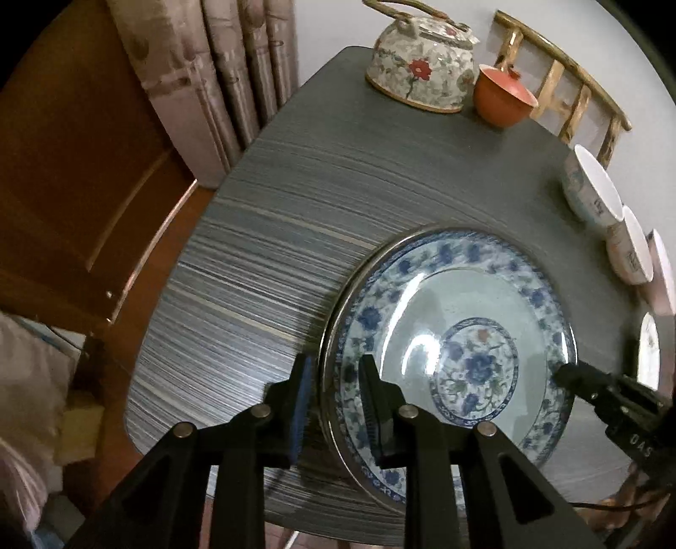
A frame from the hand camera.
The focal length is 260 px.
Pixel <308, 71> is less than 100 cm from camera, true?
Yes
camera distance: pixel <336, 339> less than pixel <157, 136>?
Yes
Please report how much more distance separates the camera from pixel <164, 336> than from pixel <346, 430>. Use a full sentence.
Measured from the camera, pixel <164, 336> sits behind pixel <346, 430> by 3.2 cm.
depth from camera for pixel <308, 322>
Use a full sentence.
The z-distance from the camera to pixel <308, 322> is 16.5 cm.
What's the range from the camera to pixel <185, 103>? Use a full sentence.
Pixel <185, 103> is at a depth of 40.8 cm.
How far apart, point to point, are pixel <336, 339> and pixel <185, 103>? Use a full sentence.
The distance separating pixel <336, 339> and pixel <185, 103> is roughly 63.7 cm.
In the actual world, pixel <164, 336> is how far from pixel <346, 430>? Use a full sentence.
The estimated distance from pixel <346, 430> to pixel <164, 336> is 13.7 cm.
